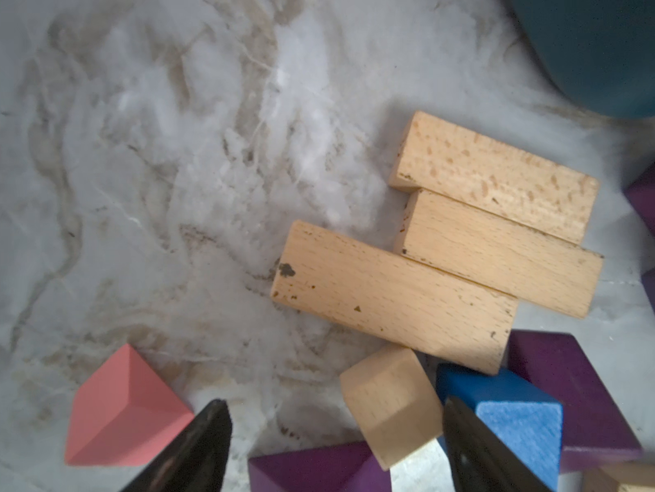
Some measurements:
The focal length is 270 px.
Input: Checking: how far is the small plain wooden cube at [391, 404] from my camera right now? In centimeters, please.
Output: 8.9
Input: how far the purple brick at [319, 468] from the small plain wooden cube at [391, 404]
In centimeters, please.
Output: 3.7
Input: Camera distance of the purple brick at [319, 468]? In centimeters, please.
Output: 9.8
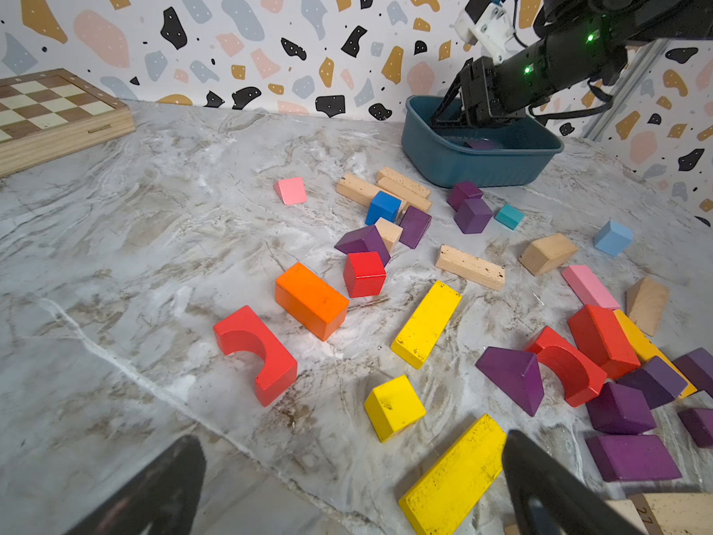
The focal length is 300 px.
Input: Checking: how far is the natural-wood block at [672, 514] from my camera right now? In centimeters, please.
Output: 20.1
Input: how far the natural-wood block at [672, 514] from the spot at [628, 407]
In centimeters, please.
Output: 6.3
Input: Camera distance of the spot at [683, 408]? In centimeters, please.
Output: 28.0
